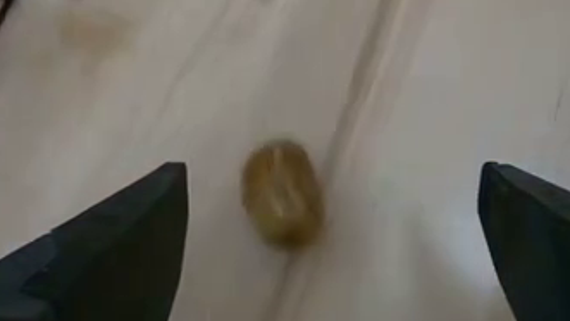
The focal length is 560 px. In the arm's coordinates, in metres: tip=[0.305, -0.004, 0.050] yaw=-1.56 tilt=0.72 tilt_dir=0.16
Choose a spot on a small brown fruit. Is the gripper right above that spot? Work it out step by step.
Small brown fruit: at (283, 192)
Going straight down, the gripper lands at: (346, 224)
Gap right in the image ≈ -0.017 m
Gap up in the image ≈ 0.007 m
Image right, in the arm's axes = (cos(yaw), sin(yaw)) = (cos(-1.56), sin(-1.56)) = (0.011, -1.000)
Image up, in the arm's axes = (-sin(yaw), cos(yaw)) = (1.000, 0.011)
Move = gap right × image right + gap up × image up = -0.017 × (0.011, -1.000) + 0.007 × (1.000, 0.011) = (0.007, 0.017) m
Target = tip + move = (0.305, -0.004) + (0.007, 0.017) = (0.312, 0.013) m
Length of the move = √(0.007² + 0.017²) = 0.018 m
Lined up (within 0.02 m)? 0.018 < 0.02, so yes
